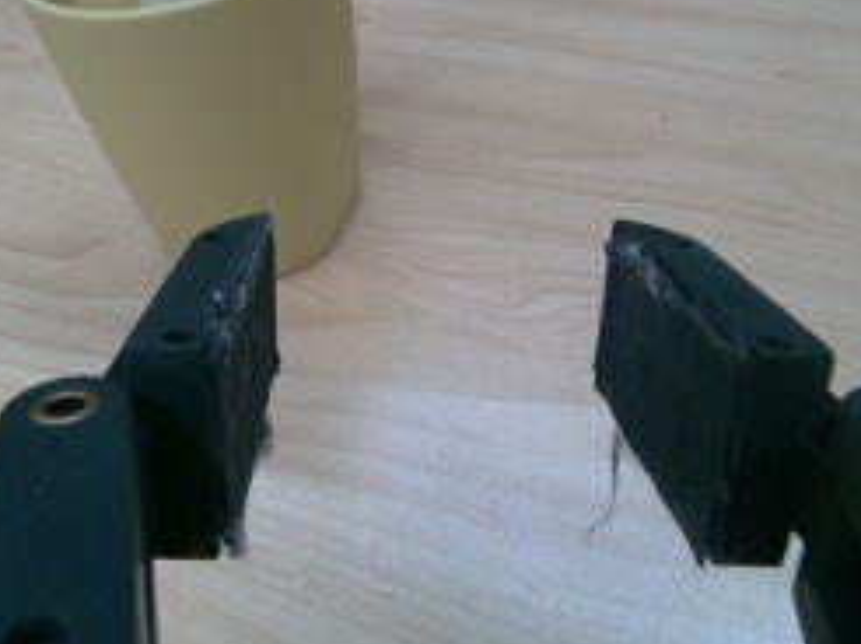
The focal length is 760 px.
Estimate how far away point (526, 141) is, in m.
0.278
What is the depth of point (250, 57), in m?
0.181
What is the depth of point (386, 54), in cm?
32.8
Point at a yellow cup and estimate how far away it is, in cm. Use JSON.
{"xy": [211, 78], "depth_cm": 18.2}
